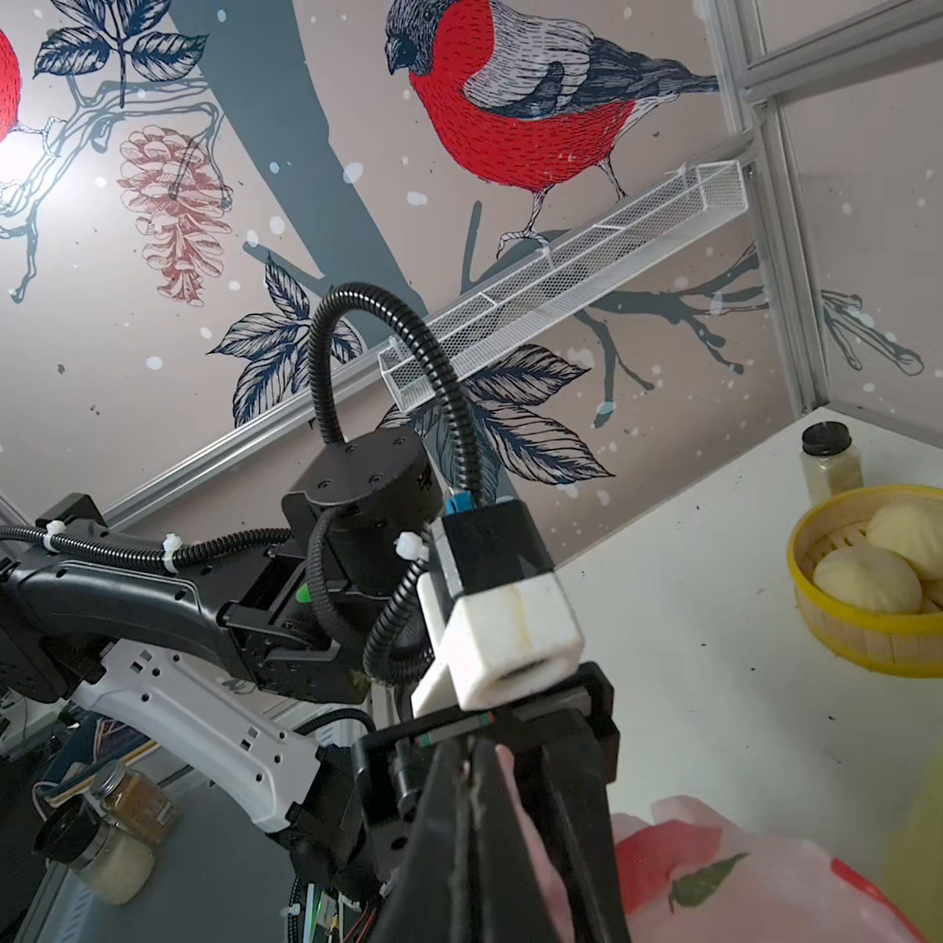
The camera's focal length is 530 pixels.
Question: Let me know the length of the small jar near <832, 460>. [metres] Tell me briefly.
Answer: 0.07 m, roughly.

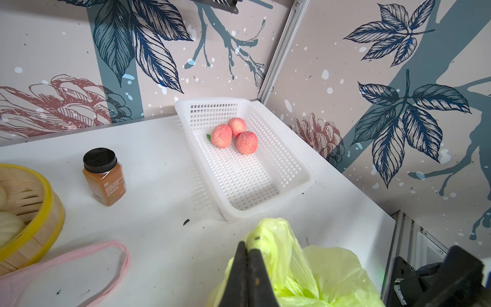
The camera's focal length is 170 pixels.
Question: Let me know the length of the brown spice jar. [metres] Tell me briefly.
Answer: 0.10 m, roughly.

